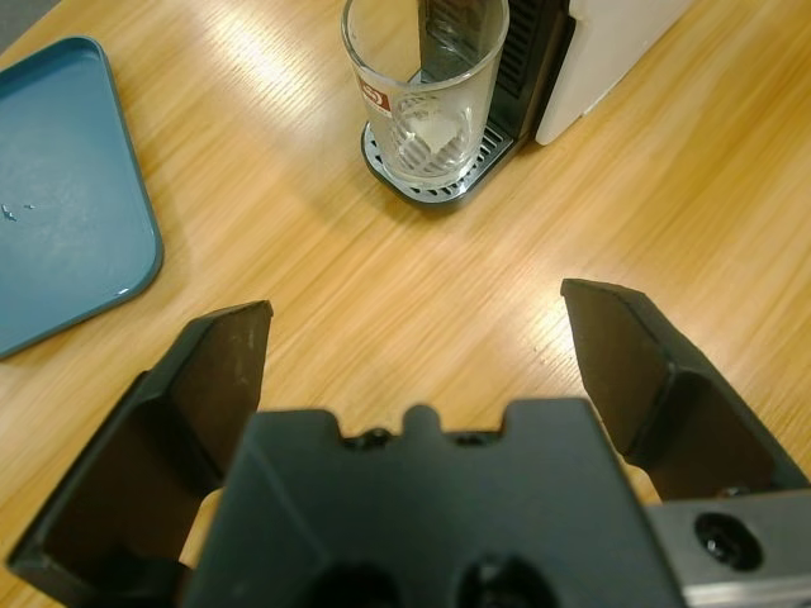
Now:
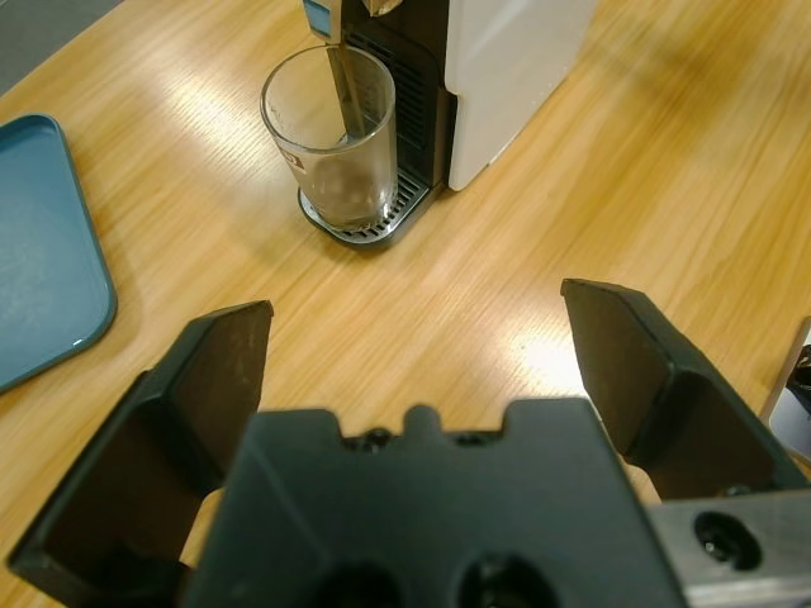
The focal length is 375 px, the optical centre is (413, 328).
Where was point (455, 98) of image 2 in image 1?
[573, 25]
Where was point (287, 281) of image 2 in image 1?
[343, 241]
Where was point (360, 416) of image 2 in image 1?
[416, 395]
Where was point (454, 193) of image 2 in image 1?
[539, 147]
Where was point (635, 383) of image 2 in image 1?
on the gripper
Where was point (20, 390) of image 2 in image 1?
[64, 337]
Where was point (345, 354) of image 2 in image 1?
[403, 326]
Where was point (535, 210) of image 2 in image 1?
[633, 175]
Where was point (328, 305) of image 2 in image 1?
[387, 271]
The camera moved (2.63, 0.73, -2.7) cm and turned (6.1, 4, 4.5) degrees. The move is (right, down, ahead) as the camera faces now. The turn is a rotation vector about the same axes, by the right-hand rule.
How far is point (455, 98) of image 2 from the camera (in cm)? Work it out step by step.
Match in image 1: (573, 25)
Lens distortion: small
With the camera's turn undone = (573, 25) rotated by (-6.1, -4, -4.5) degrees = (512, 83)
Shift in x = 512 - 455 = 57 px
Pixels from centre = 512 - 413 = 99 px
Depth = (focal length · move right - pixels from centre · move ahead) / shift = (375 · 2.63 - 99 · (-2.7)) / 57 = (986.25 - (-267.3)) / 57 = 1253.55 / 57 = 22.0 cm
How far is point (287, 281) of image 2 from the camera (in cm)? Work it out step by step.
Match in image 1: (343, 241)
Lens distortion: small
With the camera's turn undone = (343, 241) rotated by (-6.1, -4, -4.5) degrees = (312, 288)
Shift in x = 312 - 287 = 25 px
Pixels from centre = 312 - 413 = -101 px
Depth = (focal length · move right - pixels from centre · move ahead) / shift = (375 · 2.63 - (-101) · (-2.7)) / 25 = (986.25 - 272.7) / 25 = 713.55 / 25 = 28.5 cm
